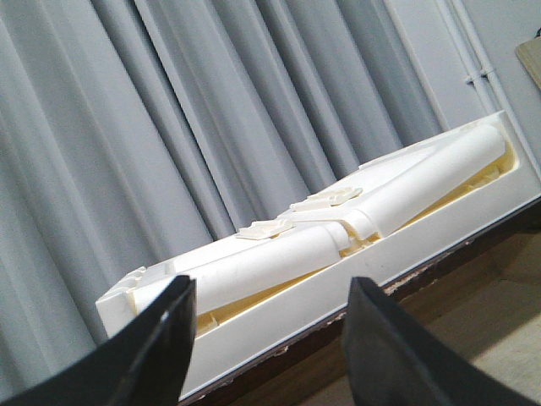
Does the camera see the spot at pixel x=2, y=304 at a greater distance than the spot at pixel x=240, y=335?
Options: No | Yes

Yes

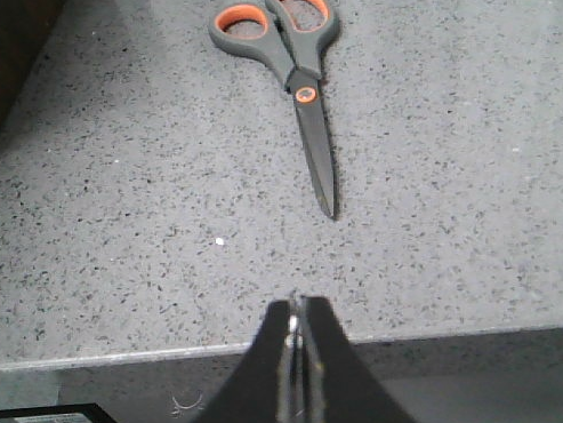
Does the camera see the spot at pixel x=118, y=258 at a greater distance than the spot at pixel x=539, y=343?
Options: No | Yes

Yes

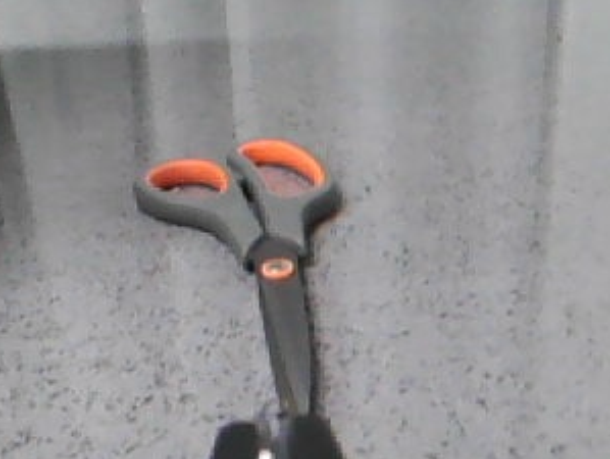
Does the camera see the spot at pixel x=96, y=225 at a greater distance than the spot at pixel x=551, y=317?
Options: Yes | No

Yes

